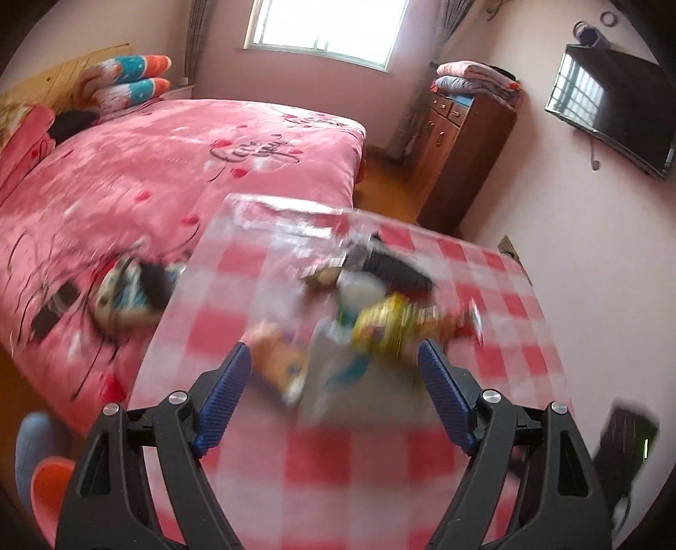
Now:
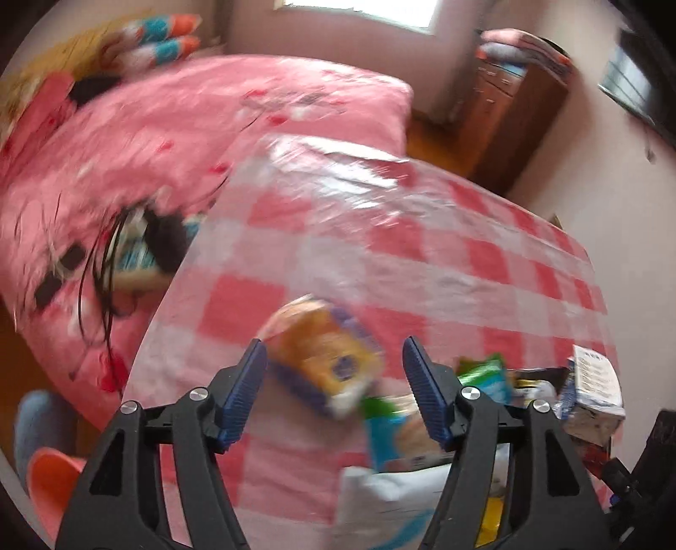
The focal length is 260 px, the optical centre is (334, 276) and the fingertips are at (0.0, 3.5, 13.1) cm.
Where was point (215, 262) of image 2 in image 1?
[195, 300]
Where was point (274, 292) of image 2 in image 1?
[239, 323]
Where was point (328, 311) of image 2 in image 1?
[282, 333]
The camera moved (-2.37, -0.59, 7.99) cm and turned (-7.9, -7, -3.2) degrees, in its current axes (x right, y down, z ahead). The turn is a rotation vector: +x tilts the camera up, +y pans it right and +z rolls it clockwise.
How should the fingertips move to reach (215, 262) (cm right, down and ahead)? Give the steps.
Match in image 1: (195, 300)
Lens distortion: too large to triangulate
Estimated depth ≈ 20.0 cm
Right of the camera ≈ -9.9 cm
Down from the camera ≈ -1.2 cm
Offset = (right, down, depth) − fingertips = (-9.9, -1.2, 20.0) − (0.0, 3.5, 13.1) = (-9.9, -4.7, 6.9) cm
Between the fingers? no
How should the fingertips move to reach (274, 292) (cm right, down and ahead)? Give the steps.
Match in image 1: (239, 323)
Lens distortion: too large to triangulate
Estimated depth ≈ 19.4 cm
Right of the camera = (x − centre x) × depth ÷ focal length = (274 − 334) × 19.4 ÷ 260 = -4.5 cm
Down from the camera = (y − centre y) × depth ÷ focal length = (292 − 276) × 19.4 ÷ 260 = 1.2 cm
Offset = (right, down, depth) − fingertips = (-4.5, 1.2, 19.4) − (0.0, 3.5, 13.1) = (-4.5, -2.3, 6.3) cm
Between the fingers? no
